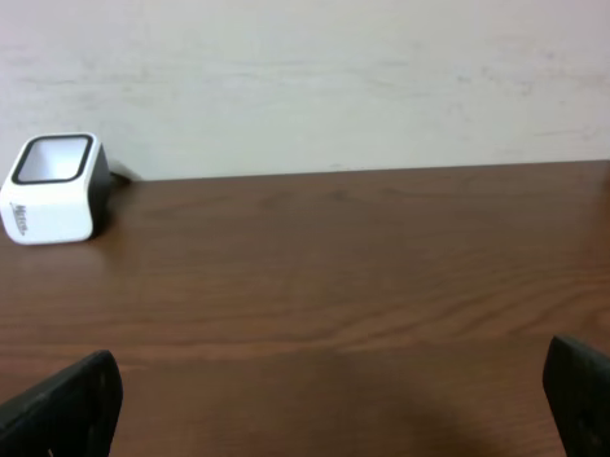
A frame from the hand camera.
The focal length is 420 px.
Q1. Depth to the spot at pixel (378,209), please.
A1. It's 20.4 in away.

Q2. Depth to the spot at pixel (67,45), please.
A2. It's 20.3 in away.

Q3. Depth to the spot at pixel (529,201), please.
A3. It's 21.0 in away.

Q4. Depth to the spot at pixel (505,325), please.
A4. It's 13.5 in away.

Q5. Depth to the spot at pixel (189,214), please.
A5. It's 20.3 in away.

